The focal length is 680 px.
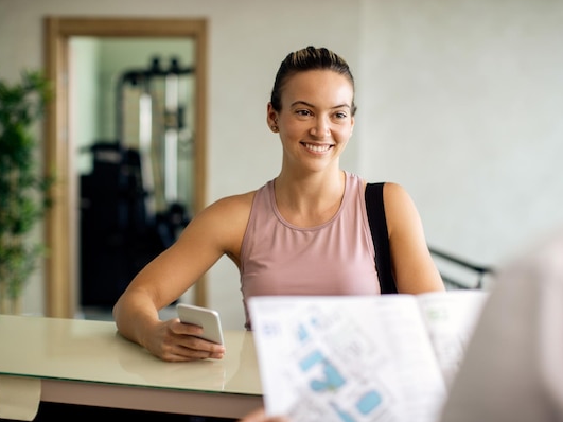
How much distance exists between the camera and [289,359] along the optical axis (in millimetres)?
713

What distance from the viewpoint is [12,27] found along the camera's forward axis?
4745 millimetres

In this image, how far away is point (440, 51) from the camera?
4701 mm

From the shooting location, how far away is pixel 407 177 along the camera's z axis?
15.6 ft

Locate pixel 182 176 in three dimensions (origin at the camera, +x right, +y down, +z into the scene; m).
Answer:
(-1.21, -0.42, 8.32)

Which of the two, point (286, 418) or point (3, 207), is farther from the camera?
point (3, 207)

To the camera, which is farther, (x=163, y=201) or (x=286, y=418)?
(x=163, y=201)

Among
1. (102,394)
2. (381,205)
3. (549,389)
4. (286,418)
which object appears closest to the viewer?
(549,389)

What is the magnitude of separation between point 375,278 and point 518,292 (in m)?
1.16

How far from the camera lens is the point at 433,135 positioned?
474 cm

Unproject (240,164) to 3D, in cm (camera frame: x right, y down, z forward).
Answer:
(-28, -31, 462)

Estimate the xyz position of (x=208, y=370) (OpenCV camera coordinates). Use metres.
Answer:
(-0.14, 0.30, 1.28)

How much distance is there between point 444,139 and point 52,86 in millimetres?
2745

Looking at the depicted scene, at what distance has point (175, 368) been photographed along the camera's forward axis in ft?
4.25

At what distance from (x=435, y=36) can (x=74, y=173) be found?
2749mm

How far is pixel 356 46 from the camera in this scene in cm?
455

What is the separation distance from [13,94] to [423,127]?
2.76 m

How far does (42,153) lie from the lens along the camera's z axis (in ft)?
15.7

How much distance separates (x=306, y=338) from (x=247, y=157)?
3931 mm

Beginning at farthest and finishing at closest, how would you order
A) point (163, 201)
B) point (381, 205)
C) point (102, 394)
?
point (163, 201) > point (381, 205) > point (102, 394)

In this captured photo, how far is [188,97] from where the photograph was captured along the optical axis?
329 inches

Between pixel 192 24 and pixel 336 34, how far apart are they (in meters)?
0.98

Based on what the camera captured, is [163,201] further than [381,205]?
Yes
